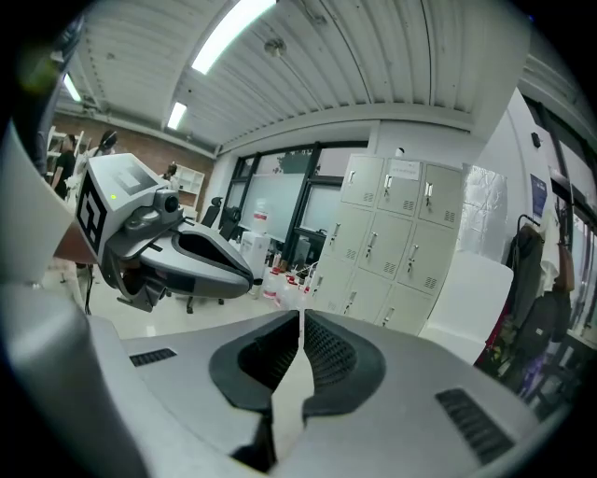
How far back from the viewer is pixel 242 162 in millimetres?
3796

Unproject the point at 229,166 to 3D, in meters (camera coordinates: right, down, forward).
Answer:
(-2.167, -2.242, 3.722)

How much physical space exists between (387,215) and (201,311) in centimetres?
204.4

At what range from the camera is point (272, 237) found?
8.756 feet

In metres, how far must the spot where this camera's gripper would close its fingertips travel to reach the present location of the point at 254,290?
1.98

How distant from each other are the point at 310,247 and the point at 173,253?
7.233 feet

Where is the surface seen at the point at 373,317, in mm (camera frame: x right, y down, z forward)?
(545, 577, 911)

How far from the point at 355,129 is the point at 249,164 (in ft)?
9.79

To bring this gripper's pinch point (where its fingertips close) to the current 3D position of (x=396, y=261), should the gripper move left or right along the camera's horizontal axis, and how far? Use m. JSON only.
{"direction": "right", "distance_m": 0.676}

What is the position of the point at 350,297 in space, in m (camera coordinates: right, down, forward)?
(0.389, 0.445, 1.032)

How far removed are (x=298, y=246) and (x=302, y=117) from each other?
2.31m

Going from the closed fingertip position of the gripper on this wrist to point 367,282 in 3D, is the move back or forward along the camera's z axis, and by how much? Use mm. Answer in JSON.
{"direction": "forward", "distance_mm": 860}

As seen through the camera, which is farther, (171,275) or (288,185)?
(288,185)

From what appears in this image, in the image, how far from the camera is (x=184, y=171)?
11.465 ft

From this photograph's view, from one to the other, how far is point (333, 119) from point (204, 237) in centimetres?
243.2

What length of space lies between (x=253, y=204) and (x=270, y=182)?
2.240ft

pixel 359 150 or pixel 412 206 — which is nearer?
pixel 412 206

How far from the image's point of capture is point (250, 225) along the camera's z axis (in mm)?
3150

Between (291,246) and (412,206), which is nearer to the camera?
(412,206)

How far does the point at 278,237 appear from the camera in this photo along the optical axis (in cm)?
259.9

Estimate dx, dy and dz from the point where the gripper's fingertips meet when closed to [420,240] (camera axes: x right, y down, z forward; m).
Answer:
(0.815, -0.055, 0.682)

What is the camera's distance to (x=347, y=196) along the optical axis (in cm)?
111.1

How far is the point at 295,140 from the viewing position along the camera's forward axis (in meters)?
2.38

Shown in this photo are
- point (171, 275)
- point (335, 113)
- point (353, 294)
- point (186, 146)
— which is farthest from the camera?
point (186, 146)

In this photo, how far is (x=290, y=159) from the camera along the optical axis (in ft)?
8.70

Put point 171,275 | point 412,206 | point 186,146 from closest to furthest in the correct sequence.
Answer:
point 171,275, point 412,206, point 186,146

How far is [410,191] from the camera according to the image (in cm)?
83.5
